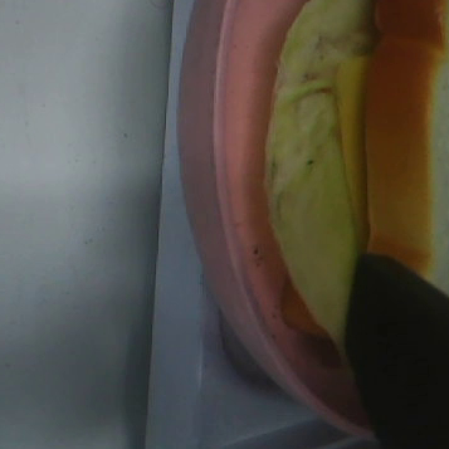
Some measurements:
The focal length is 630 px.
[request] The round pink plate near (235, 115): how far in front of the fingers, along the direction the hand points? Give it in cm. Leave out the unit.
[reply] 8.9
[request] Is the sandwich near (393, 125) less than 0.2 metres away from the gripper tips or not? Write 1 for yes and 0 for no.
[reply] 1
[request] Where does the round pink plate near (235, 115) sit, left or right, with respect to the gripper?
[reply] right
